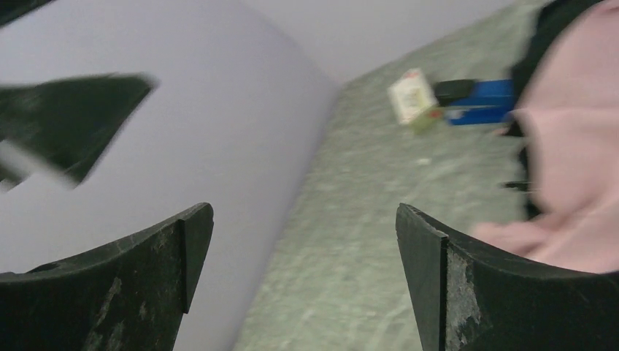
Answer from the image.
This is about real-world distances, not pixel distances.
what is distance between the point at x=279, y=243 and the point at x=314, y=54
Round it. Somewhere around 45 cm.
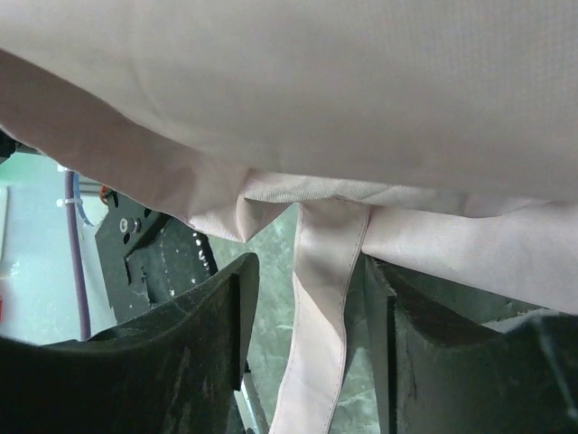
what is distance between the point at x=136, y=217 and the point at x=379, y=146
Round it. Somewhere around 24 cm.
